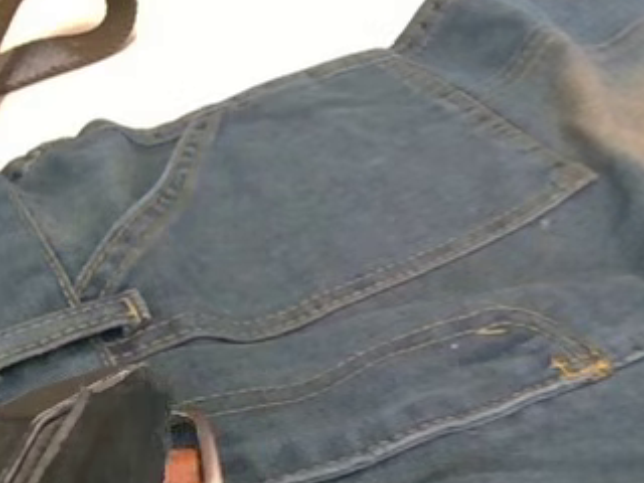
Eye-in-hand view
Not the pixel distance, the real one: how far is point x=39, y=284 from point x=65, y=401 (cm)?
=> Around 20.2 cm.
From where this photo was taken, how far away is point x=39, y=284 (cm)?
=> About 26.8 cm.
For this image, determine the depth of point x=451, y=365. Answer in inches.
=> It's about 9.8 in away.
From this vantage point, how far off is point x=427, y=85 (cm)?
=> About 39.6 cm from the camera.
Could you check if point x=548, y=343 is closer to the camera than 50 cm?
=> yes
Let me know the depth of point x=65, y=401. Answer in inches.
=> Close to 3.0 in.
